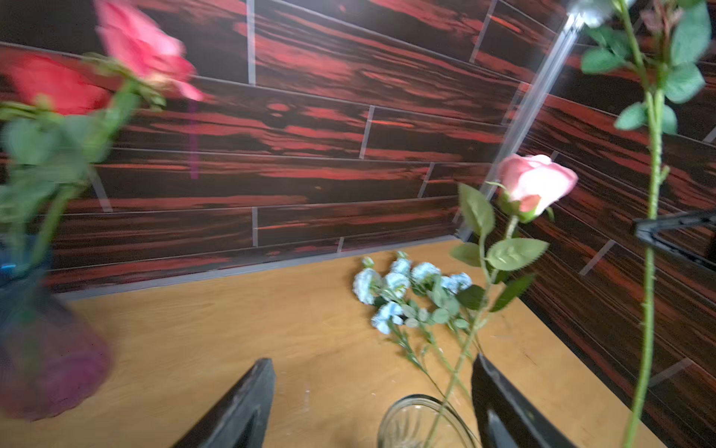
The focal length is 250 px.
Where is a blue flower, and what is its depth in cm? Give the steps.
Location: (389, 311)
Opposite edges: (374, 327), (401, 308)
Size in the image = √((401 − 374)² + (327 − 308)²) = 33 px
Actual size ≈ 6.9 cm
Depth = focal length × actual size ÷ size in the image = 250 × 6.9 ÷ 33 = 52.3 cm
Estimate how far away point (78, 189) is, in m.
0.252
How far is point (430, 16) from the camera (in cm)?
46.9
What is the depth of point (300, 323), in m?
0.522
